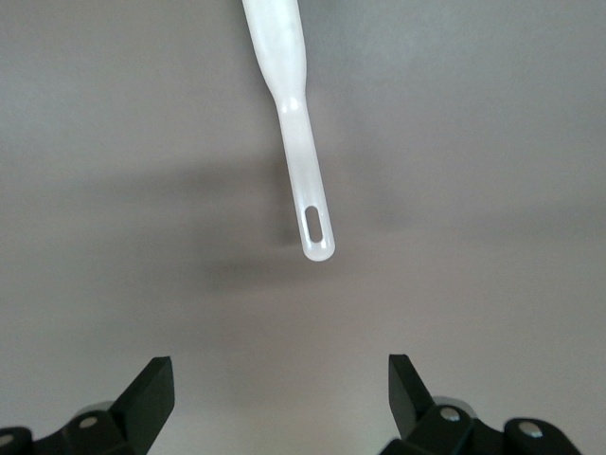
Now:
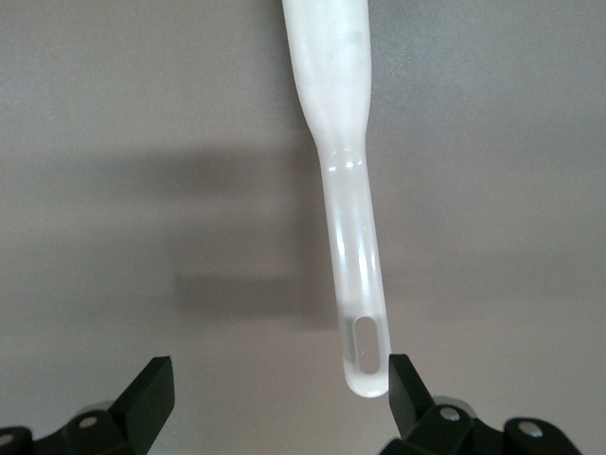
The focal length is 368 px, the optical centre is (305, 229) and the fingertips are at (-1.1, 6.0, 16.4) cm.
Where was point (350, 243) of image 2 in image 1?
[301, 162]
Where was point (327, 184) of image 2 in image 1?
[282, 123]
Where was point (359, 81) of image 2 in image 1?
[297, 51]
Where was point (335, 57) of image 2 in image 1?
[279, 38]
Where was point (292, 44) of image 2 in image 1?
[252, 33]
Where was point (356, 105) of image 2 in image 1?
[298, 71]
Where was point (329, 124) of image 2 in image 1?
[280, 84]
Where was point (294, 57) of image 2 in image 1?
[254, 41]
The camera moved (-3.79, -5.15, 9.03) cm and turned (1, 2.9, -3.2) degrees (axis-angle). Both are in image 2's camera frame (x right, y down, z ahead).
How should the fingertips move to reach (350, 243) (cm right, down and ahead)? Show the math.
Same point in image 1: (301, 162)
Lens distortion: small
With the camera's turn undone = (301, 162) rotated by (-1, -2.9, 3.2) degrees = (286, 168)
Shift in y = 168 - 243 = -75 px
Pixels from centre = 168 - 229 = -61 px
Depth = (focal length * move down - pixels from centre * move ahead) / shift = (368 * (-5.15) - (-61) * 9.03) / (-75) = (-1895.2 - (-550.83)) / (-75) = -1344.37 / (-75) = 17.9 cm
Right of the camera = (x - centre x) * depth / focal length = (350 - 305) * 17.9 / 368 = 2.2 cm
Down from the camera = (y - centre y) * depth / focal length = (243 - 229) * 17.9 / 368 = 0.7 cm
From the fingertips = (right, down, depth) - fingertips = (2.2, 0.7, 17.9) - (-1.1, 6.0, 16.4) = (3.3, -5.3, 1.5) cm
Would closing now pinch that exact spot? no
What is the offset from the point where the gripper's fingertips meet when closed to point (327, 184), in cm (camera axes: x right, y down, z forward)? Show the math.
Same point in image 1: (282, 123)
Lens distortion: small
With the camera's turn undone = (282, 123) rotated by (-1, -2.9, 3.2) degrees = (269, 128)
Shift in x = 269 - 327 = -58 px
Pixels from centre = 269 - 305 = -36 px
Depth = (focal length * move right - pixels from centre * move ahead) / shift = (368 * (-3.79) - (-36) * 9.03) / (-58) = (-1394.72 - (-325.08)) / (-58) = -1069.64 / (-58) = 18.4 cm
Right of the camera = (x - centre x) * depth / focal length = (327 - 305) * 18.4 / 368 = 1.1 cm
Down from the camera = (y - centre y) * depth / focal length = (184 - 229) * 18.4 / 368 = -2.2 cm
From the fingertips = (right, down, depth) - fingertips = (1.1, -2.2, 18.4) - (-1.1, 6.0, 16.4) = (2.2, -8.2, 2.0) cm
Would closing now pinch that exact spot? no
